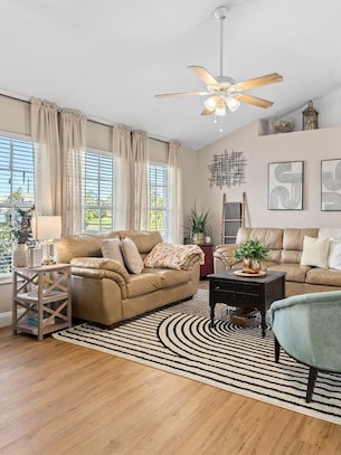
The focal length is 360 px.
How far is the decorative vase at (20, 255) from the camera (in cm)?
385.5
